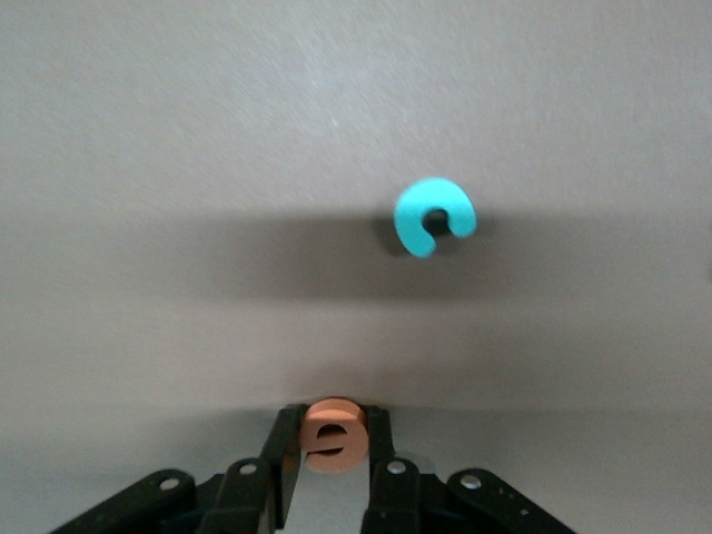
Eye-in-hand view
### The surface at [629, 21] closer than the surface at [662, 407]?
yes

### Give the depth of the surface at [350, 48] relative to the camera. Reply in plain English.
From the lens, the surface at [350, 48] is about 13.0 centimeters away.

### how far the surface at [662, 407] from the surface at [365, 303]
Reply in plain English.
Measured in 3D, the distance from the surface at [662, 407] to the surface at [365, 303] is 11.3 centimeters.

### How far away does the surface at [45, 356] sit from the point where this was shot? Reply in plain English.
The surface at [45, 356] is at a depth of 15.6 centimeters.

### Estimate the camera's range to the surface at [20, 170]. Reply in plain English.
The camera sees the surface at [20, 170] at a depth of 14.1 centimeters.

